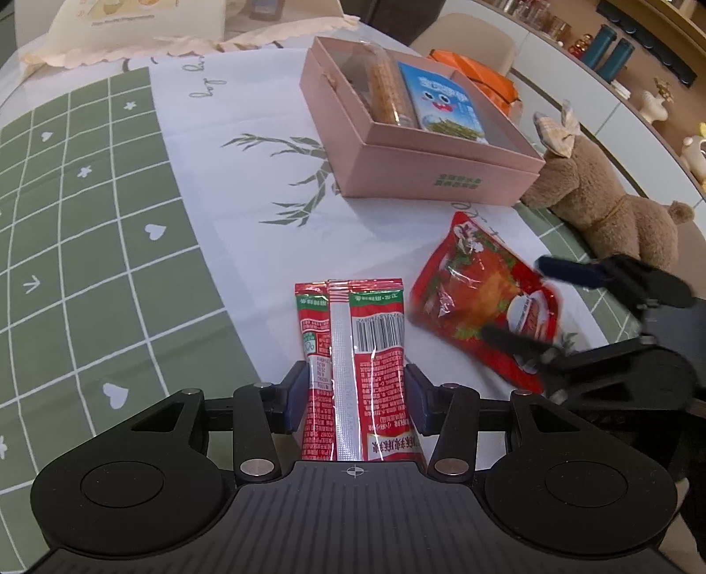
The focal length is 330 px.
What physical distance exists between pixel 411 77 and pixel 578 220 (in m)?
0.250

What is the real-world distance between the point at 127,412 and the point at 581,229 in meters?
0.462

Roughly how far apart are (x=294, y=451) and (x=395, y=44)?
0.753 meters

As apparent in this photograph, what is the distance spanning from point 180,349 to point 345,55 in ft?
1.111

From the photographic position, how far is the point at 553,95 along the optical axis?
2.815 feet

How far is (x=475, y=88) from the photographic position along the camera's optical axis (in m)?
0.327

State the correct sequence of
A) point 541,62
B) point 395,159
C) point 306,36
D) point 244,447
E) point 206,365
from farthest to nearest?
point 541,62, point 306,36, point 395,159, point 206,365, point 244,447

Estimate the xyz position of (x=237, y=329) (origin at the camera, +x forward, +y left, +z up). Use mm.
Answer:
(172, 64, -20)

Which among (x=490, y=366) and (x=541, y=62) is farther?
(x=541, y=62)

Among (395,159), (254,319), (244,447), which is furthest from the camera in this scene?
(395,159)

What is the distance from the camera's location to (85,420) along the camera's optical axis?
0.387ft

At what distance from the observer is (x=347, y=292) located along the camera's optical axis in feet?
0.570

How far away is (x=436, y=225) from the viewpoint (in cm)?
26.1

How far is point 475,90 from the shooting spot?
0.329 meters

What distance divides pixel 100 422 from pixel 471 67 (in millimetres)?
547

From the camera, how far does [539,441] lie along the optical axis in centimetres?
6.1

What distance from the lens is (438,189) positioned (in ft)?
0.864

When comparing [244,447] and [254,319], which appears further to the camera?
[254,319]

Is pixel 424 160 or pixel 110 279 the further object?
pixel 424 160

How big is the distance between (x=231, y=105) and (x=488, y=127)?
0.282 metres

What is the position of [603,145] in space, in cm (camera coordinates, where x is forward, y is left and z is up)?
(79.4, -84.6, 49.3)

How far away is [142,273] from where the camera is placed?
0.555 ft

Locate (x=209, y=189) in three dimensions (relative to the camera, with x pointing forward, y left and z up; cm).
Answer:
(21.5, 10.5, 7.4)
